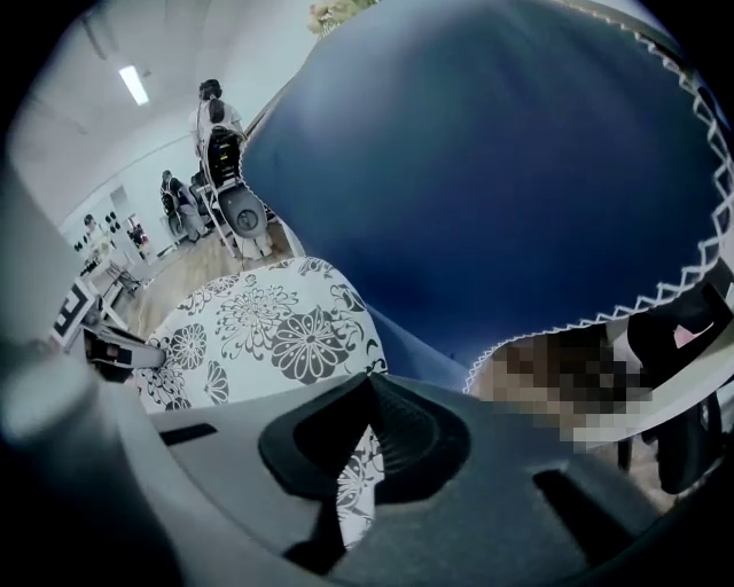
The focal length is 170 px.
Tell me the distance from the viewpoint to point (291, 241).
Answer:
That's 0.631 m.
